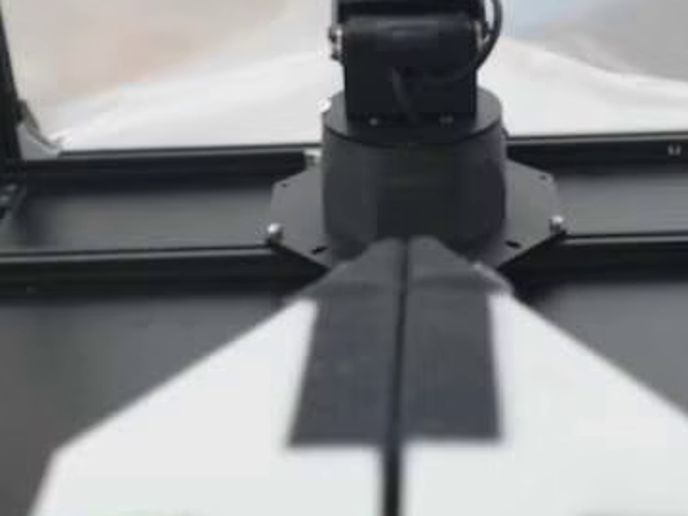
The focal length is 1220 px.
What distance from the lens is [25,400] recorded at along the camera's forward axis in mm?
699

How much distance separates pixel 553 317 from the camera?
29.76 inches

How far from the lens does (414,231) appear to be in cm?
77.9

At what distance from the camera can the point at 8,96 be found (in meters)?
0.955

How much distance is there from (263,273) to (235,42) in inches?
10.40

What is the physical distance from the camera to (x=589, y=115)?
1021mm

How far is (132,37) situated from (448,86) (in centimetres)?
34.6

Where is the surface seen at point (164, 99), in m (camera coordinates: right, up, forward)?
(-0.149, 0.132, 1.022)

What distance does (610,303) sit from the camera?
0.768 meters

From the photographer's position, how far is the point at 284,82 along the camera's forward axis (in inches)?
40.16

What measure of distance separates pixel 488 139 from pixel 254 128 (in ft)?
1.020

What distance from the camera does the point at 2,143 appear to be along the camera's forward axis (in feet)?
3.194

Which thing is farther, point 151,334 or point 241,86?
point 241,86

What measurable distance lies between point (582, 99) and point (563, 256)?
10.64 inches

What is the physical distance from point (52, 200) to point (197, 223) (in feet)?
0.425

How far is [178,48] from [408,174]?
32.4 cm

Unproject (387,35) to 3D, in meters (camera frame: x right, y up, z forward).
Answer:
(0.026, 0.133, 0.727)

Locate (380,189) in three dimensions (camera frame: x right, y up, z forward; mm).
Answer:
(23, 44, 771)

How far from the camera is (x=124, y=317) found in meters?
0.781

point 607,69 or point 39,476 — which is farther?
point 607,69
